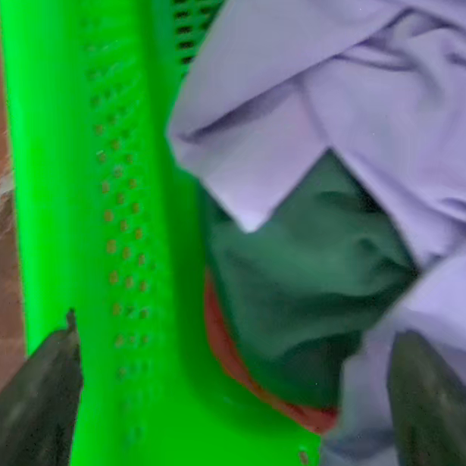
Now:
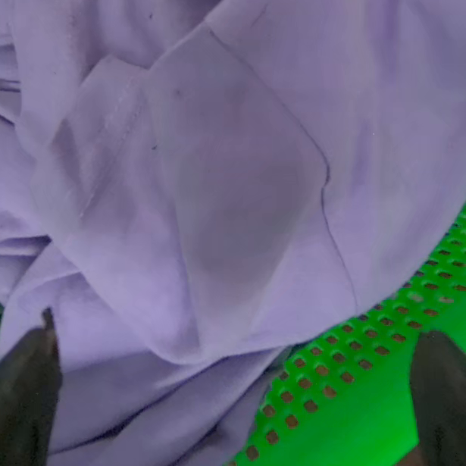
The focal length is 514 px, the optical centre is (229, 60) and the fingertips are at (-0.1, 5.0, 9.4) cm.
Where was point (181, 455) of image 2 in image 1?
out of view
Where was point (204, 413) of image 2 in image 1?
out of view
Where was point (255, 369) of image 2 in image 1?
out of view
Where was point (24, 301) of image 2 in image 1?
[460, 270]
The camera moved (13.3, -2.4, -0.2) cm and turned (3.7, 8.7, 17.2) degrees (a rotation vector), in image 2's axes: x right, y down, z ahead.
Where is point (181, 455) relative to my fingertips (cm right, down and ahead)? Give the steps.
Same point in image 1: out of view, so can't triangulate
Depth by eye ≈ 15.9 cm
Right of the camera ≈ -1.5 cm
Down from the camera ≈ 11.5 cm
From the fingertips = (right, down, depth) − fingertips = (-1.5, 11.5, 15.9) − (-0.1, 5.0, 9.4) = (-1.4, 6.5, 6.5) cm
If I closed now, would that point be between the fingertips? no
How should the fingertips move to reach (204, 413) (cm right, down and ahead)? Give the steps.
Same point in image 1: out of view, so can't triangulate
Depth by eye ≈ 16.2 cm
Right of the camera ≈ -0.7 cm
Down from the camera ≈ 10.4 cm
From the fingertips = (right, down, depth) − fingertips = (-0.7, 10.4, 16.2) − (-0.1, 5.0, 9.4) = (-0.6, 5.4, 6.8) cm
If I closed now, would that point be between the fingertips? no
